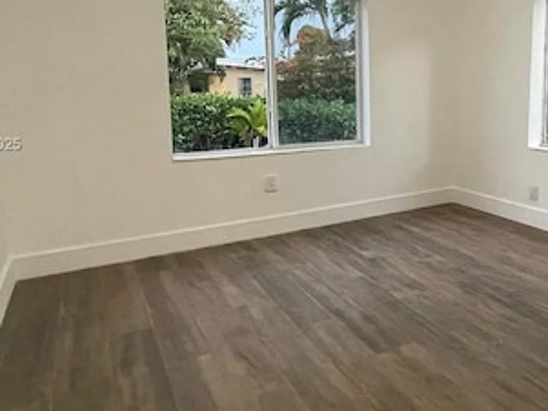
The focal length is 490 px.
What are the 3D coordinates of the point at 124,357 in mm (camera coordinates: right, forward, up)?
(-657, 2636, -692)

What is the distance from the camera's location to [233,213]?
13.8ft

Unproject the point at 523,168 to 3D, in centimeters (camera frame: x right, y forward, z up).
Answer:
(221, 401, 32)

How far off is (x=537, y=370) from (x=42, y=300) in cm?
280

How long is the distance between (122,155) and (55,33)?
2.96ft

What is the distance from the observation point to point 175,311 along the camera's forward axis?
120 inches

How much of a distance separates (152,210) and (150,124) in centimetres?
64

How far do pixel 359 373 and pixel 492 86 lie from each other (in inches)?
124

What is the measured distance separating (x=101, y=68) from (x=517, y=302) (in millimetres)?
3128

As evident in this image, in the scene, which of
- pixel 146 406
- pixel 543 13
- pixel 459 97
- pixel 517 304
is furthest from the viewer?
pixel 459 97

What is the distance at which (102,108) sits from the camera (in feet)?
12.1

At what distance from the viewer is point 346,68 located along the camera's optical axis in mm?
4456

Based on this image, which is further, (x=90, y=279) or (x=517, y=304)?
(x=90, y=279)

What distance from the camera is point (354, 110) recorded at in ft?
14.9

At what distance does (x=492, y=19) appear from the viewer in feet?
13.4

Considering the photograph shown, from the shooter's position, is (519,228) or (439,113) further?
(439,113)

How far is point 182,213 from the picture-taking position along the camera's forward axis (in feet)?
13.3

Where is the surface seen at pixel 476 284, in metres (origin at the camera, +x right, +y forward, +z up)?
(1.28, 3.00, -0.50)

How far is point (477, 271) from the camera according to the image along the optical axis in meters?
3.19

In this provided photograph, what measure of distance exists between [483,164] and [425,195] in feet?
2.24

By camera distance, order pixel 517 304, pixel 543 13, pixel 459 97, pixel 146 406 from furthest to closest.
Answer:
pixel 459 97 > pixel 543 13 > pixel 517 304 > pixel 146 406

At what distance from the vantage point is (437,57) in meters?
4.63

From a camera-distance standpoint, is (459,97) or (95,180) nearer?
(95,180)
